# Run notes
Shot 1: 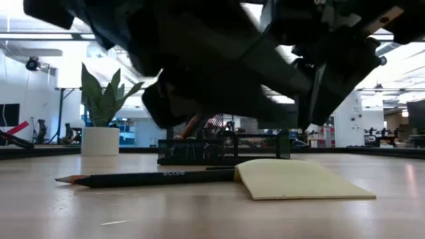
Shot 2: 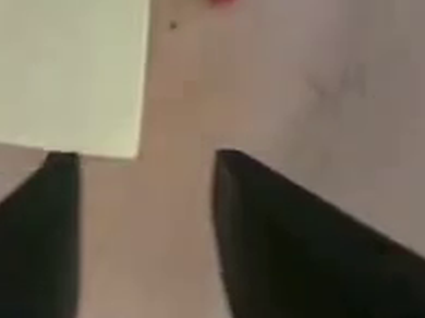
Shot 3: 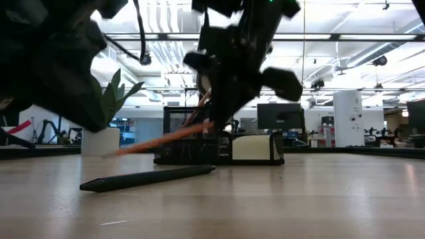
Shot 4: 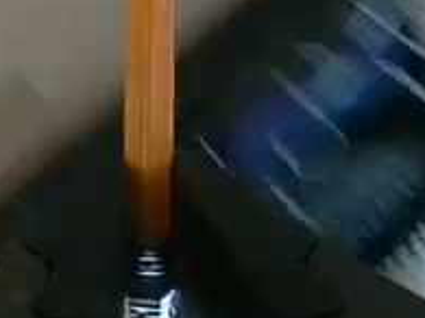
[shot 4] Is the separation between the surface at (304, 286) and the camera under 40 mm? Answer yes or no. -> No.
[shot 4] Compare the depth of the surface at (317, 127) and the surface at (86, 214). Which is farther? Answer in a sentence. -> Of the surface at (317, 127) and the surface at (86, 214), the more distant from the viewpoint is the surface at (317, 127).
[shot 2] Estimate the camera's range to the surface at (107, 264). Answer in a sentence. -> The surface at (107, 264) appears at a camera distance of 157 mm.
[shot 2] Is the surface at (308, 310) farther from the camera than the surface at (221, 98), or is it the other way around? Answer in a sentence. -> Depth comparison of the surface at (308, 310) and the surface at (221, 98): the farther is the surface at (221, 98).
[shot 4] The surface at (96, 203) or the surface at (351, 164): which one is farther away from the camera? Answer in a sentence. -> Between the surface at (351, 164) and the surface at (96, 203), the one that lies farther from the camera is the surface at (351, 164).
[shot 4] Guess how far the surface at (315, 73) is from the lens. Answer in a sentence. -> The z-distance from the camera to the surface at (315, 73) is 163 mm.
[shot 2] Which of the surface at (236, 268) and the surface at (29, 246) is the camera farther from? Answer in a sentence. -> Measured from the camera, the farther of the surface at (236, 268) and the surface at (29, 246) is the surface at (236, 268).
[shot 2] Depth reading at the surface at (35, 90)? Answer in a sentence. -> The picture puts the surface at (35, 90) at a depth of 148 mm.
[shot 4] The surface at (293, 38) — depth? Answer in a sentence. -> The depth of the surface at (293, 38) is 163 mm.
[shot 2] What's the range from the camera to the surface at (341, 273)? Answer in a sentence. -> The estimated depth of the surface at (341, 273) from the camera is 75 mm.
